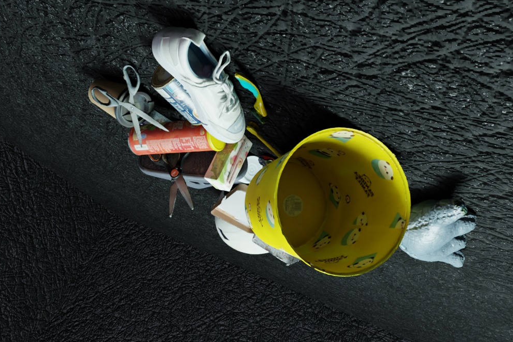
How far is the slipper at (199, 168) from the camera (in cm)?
109.5
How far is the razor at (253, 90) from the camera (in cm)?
78.5
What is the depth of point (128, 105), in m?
0.956
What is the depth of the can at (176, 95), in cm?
82.9
